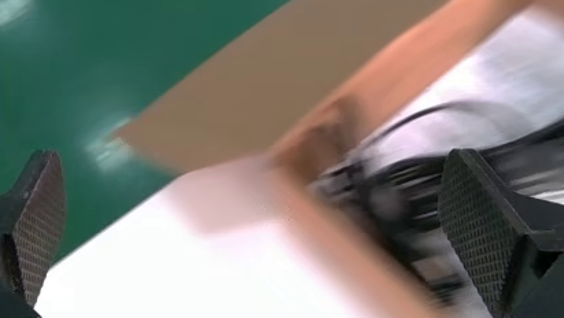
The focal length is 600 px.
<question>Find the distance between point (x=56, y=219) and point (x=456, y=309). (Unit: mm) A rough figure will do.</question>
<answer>around 246 mm</answer>
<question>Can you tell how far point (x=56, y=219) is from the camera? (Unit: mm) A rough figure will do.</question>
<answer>around 147 mm</answer>
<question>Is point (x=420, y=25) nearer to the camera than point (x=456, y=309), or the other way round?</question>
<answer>point (x=456, y=309)</answer>
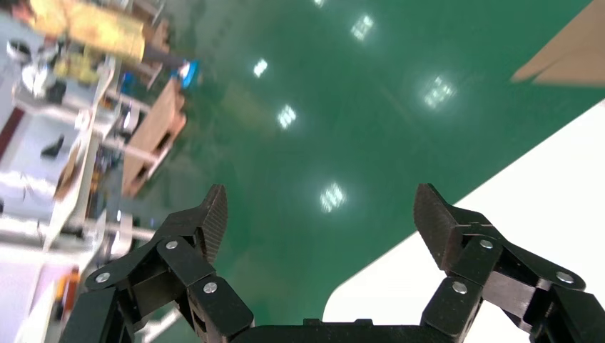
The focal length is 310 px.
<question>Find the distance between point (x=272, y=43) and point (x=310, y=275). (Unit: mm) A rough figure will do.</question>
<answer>around 501 mm</answer>
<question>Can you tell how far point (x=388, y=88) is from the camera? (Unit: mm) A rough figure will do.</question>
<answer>around 426 mm</answer>
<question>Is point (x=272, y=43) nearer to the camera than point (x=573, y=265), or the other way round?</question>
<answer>point (x=573, y=265)</answer>
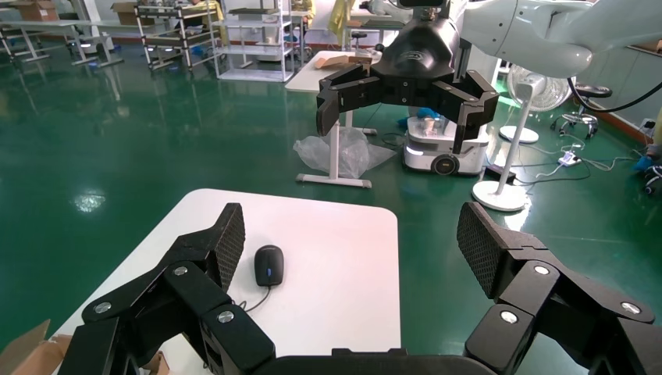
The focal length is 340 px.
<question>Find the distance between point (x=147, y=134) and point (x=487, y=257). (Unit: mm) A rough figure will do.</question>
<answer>around 3386 mm</answer>
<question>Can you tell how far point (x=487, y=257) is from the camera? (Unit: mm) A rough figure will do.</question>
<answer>around 128 mm</answer>
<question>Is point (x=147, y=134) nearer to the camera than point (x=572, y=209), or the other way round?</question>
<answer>point (x=572, y=209)</answer>
